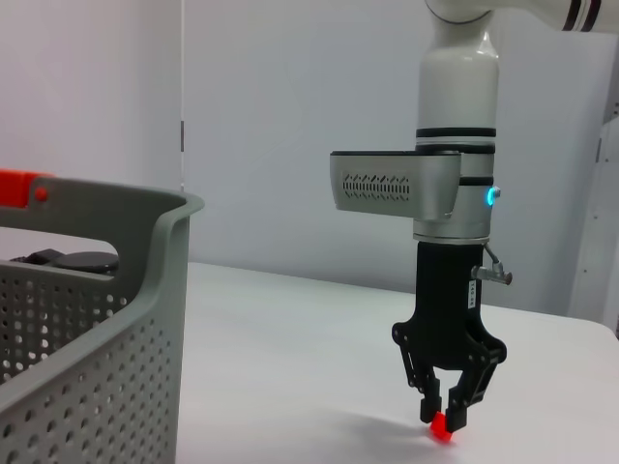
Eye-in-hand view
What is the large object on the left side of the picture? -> It is a grey plastic basket with small holes in its sides.
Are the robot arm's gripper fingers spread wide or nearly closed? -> Nearly closed
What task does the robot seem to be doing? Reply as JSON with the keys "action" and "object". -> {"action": "grasping", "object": "small red object"}
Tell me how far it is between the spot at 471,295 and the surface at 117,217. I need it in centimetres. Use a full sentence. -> Taking depth into account, the spot at 471,295 and the surface at 117,217 are 23.6 cm apart.
